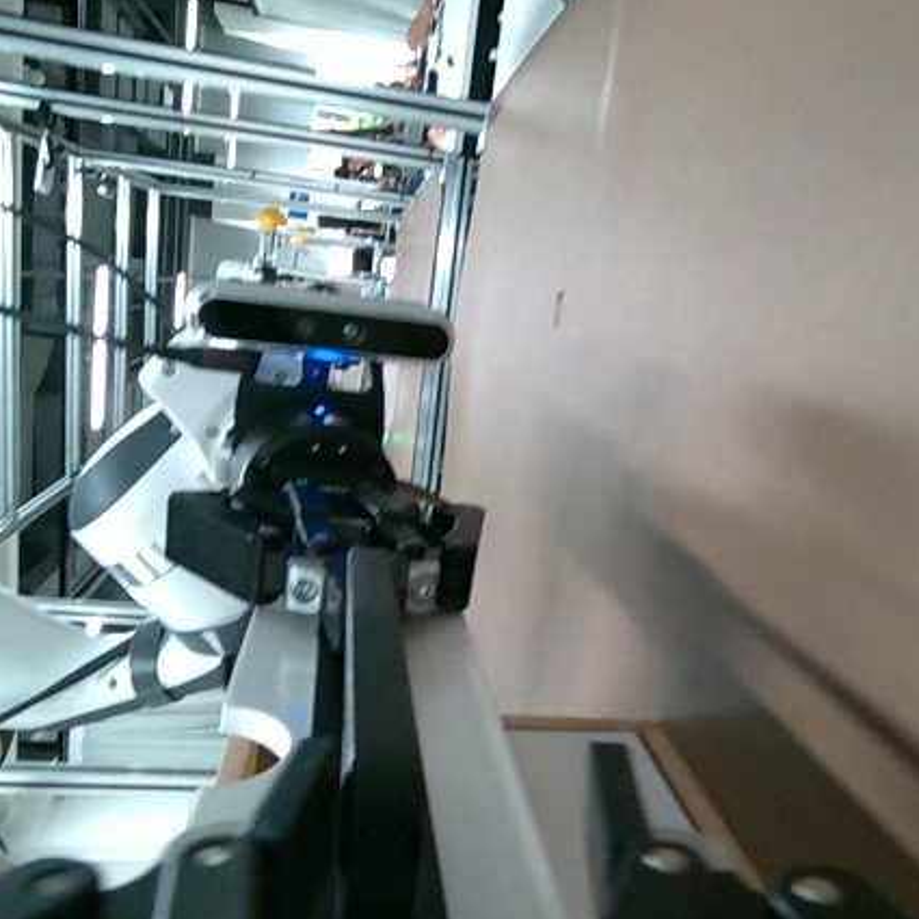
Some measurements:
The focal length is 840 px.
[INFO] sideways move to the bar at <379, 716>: left 1.6 centimetres
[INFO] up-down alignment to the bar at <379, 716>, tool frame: up 1.4 centimetres
